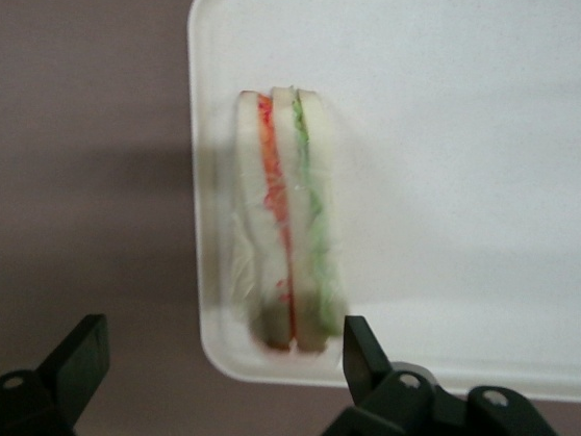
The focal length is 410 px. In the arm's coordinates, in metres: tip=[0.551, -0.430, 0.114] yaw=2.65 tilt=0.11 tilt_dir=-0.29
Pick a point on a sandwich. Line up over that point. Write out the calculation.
Sandwich: at (286, 218)
Going straight down, the gripper lands at: (245, 273)
Offset right in the image ≈ 0.021 m
Offset up in the image ≈ 0.029 m
Image right, in the arm's axes = (cos(yaw), sin(yaw)) = (cos(2.65), sin(2.65)) = (-0.882, 0.472)
Image up, in the arm's axes = (-sin(yaw), cos(yaw)) = (-0.472, -0.882)
Move = offset right · image right + offset up · image up = 0.021 · (-0.882, 0.472) + 0.029 · (-0.472, -0.882) = (-0.032, -0.016) m
Target = tip + move = (0.551, -0.430) + (-0.032, -0.016) = (0.519, -0.446) m
Distance to move = √((-0.032)² + (-0.016)²) = 0.036 m
Lined up already (within 0.02 m)? 0.036 ≥ 0.02, so no
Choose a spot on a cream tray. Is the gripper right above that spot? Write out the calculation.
Cream tray: at (464, 145)
Going straight down, the gripper lands at: (245, 273)
Offset right in the image ≈ 0.125 m
Offset up in the image ≈ 0.063 m
Image right, in the arm's axes = (cos(yaw), sin(yaw)) = (cos(2.65), sin(2.65)) = (-0.882, 0.472)
Image up, in the arm's axes = (-sin(yaw), cos(yaw)) = (-0.472, -0.882)
Move = offset right · image right + offset up · image up = 0.125 · (-0.882, 0.472) + 0.063 · (-0.472, -0.882) = (-0.140, 0.003) m
Target = tip + move = (0.551, -0.430) + (-0.140, 0.003) = (0.411, -0.427) m
Distance to move = √((-0.140)² + 0.003²) = 0.140 m
Lined up (within 0.02 m)? 0.140 ≥ 0.02, so no
